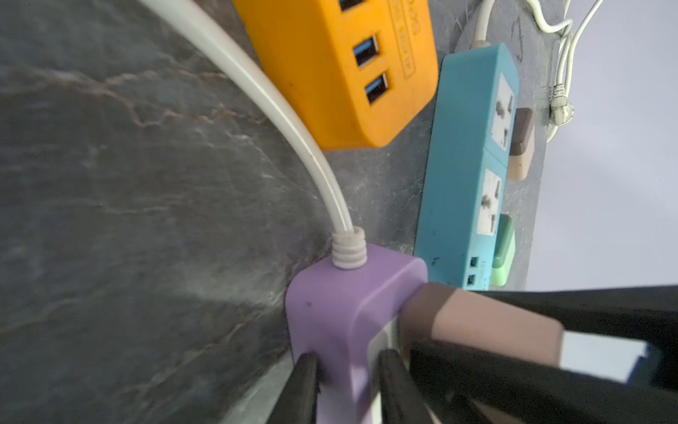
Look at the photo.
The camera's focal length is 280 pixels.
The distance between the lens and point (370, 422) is 9.3 cm.
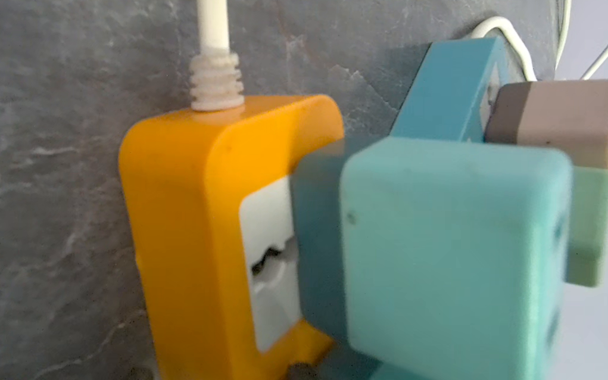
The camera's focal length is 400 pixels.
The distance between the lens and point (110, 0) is 8.1 cm.
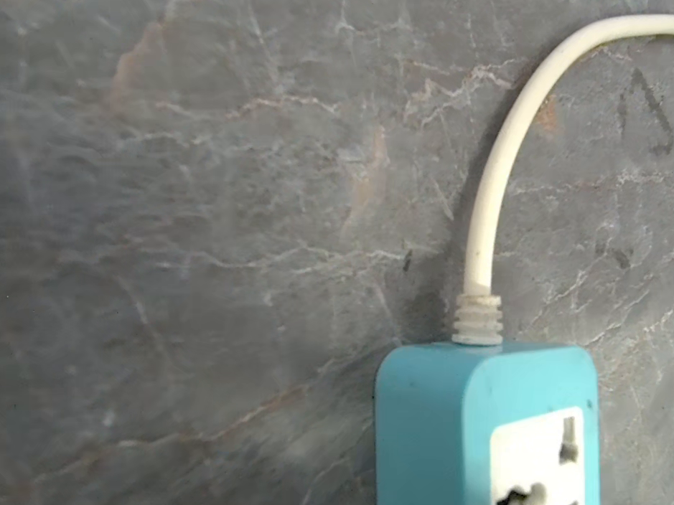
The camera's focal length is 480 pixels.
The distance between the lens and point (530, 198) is 15.1 cm.
